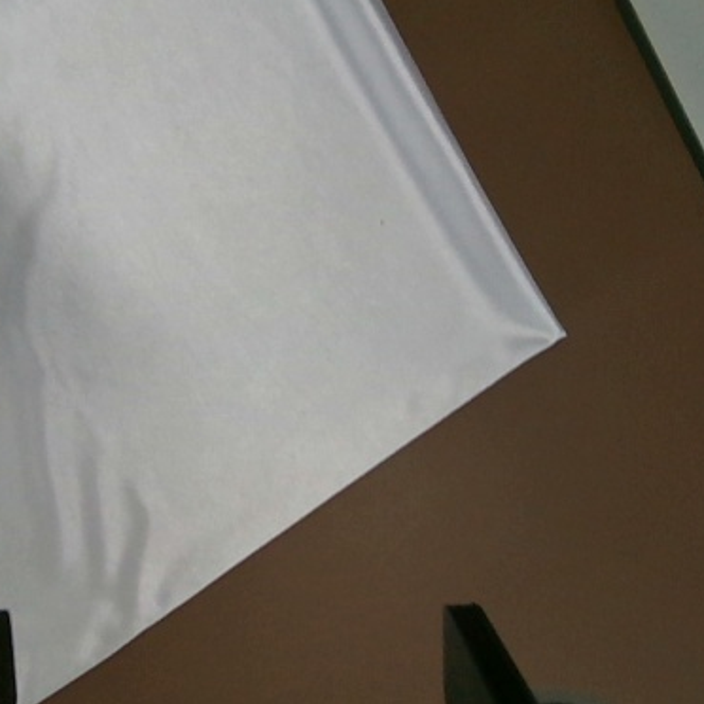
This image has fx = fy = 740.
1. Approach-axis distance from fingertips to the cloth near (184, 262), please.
35.8 centimetres.
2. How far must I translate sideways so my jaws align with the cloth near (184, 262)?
Left 5.1 centimetres.
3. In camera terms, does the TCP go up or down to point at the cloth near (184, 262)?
Up.
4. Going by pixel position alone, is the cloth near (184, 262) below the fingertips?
No.
